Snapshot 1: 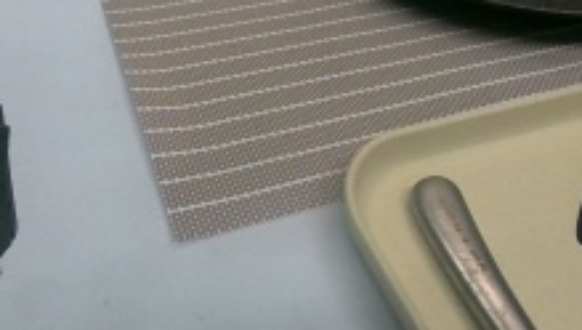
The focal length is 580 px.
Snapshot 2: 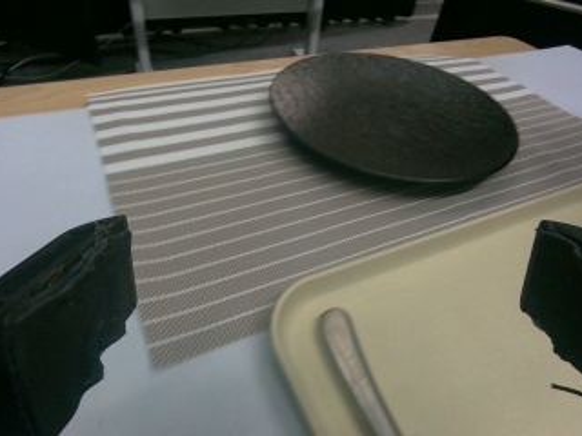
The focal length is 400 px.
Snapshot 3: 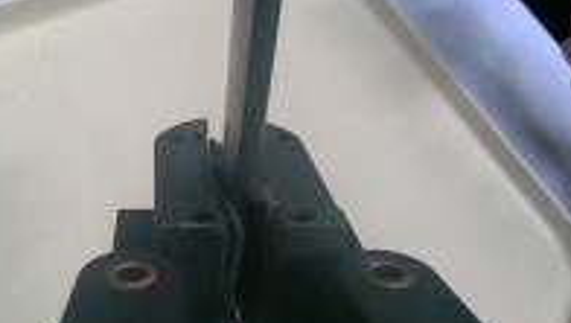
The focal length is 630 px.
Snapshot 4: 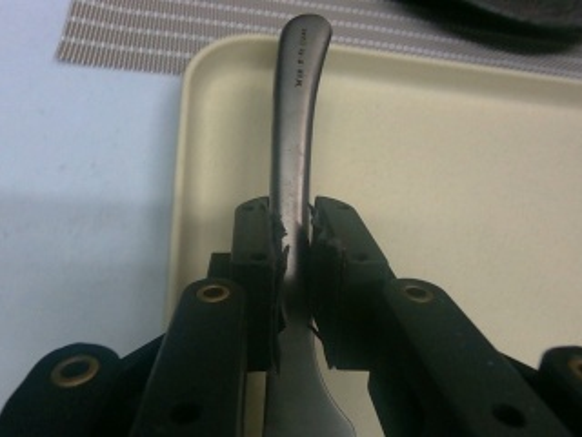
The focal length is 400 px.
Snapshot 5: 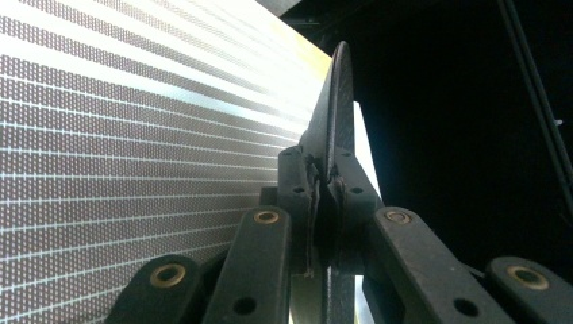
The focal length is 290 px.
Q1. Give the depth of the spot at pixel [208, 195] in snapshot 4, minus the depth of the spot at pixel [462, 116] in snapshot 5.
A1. -946 mm.

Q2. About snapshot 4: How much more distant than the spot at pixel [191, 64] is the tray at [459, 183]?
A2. 24 mm.

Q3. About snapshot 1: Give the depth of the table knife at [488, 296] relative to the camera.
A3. 178 mm.

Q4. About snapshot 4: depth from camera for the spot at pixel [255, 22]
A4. 189 mm.

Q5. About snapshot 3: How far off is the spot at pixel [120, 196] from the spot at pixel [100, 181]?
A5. 9 mm.

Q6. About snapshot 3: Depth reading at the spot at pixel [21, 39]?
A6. 215 mm.

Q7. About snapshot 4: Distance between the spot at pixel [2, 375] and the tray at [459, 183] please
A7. 172 mm.

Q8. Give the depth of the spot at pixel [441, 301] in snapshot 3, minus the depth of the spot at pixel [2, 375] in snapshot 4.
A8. -26 mm.

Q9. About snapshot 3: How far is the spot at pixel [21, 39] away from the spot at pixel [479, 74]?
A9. 328 mm.

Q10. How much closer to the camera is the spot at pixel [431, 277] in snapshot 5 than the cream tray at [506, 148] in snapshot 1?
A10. 173 mm.

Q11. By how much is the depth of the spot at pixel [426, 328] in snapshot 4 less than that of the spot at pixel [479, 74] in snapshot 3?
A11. 393 mm.

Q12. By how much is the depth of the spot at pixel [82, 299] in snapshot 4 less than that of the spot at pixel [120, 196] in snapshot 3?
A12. 102 mm.

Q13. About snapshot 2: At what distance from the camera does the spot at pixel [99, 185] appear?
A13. 261 mm.

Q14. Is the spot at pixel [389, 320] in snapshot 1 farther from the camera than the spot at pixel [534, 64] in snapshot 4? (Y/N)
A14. N.

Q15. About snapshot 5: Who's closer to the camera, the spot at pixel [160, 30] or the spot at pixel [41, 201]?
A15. The spot at pixel [41, 201].

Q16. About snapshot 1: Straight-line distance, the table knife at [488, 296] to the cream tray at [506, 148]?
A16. 69 mm.

